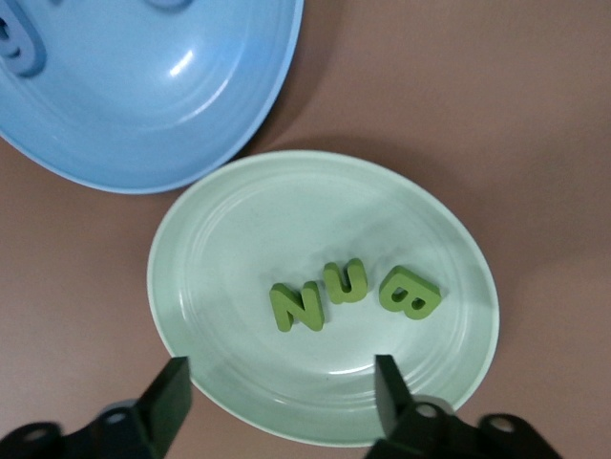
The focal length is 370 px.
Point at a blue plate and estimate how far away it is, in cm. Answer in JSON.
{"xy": [147, 95], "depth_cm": 19.6}
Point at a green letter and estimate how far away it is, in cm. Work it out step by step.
Location: (289, 305)
Edge pixels: (273, 308), (320, 305)
Size in the image = √((320 - 273)² + (308 - 305)²) = 47 px
True size ≈ 3.0 cm
Distance from the camera = focal length × true size / size in the image = 370 × 3.0 / 47 = 23.6 cm
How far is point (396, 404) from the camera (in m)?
0.116
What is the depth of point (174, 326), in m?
0.237
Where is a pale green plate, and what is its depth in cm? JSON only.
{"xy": [263, 222], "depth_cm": 21.3}
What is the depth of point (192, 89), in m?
0.190
